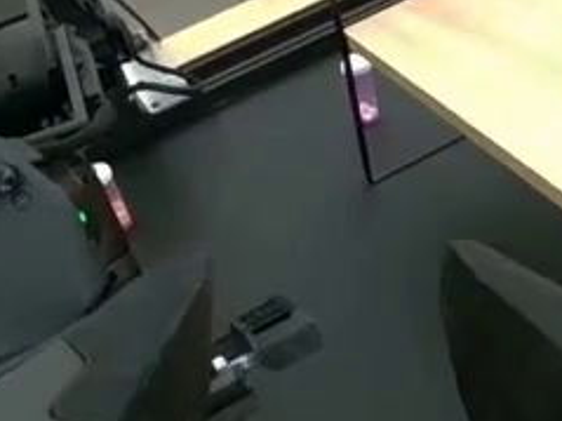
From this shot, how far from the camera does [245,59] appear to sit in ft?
2.605

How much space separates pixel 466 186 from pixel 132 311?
0.547 meters

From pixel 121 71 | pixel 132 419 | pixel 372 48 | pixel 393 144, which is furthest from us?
pixel 121 71

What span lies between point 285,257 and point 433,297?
4.71 inches

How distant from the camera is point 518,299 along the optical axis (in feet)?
0.279

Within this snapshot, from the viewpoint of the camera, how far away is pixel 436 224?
0.582m

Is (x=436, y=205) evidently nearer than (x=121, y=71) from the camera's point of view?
Yes

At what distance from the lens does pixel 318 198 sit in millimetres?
633

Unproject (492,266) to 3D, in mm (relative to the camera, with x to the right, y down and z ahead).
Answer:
(26, 7, 96)

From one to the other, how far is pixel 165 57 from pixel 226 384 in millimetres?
549

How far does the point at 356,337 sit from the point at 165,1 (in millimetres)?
2604

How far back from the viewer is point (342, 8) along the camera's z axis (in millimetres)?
816

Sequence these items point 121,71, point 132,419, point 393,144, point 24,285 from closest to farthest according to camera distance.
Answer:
point 132,419, point 24,285, point 393,144, point 121,71

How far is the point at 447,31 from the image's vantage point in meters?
0.505

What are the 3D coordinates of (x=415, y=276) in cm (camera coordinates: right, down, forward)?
(9.5, 4.5, 55.0)

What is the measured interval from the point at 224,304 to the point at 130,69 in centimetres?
31.5

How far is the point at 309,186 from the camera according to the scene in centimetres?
64.6

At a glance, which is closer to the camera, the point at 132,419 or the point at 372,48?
the point at 132,419

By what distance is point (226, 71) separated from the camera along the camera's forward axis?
2.576 feet

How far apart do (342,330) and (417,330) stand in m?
0.051

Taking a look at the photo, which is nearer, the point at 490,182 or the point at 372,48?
the point at 372,48

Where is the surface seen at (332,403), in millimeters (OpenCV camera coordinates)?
(32, 120, 492)

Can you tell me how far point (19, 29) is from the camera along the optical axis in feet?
1.068
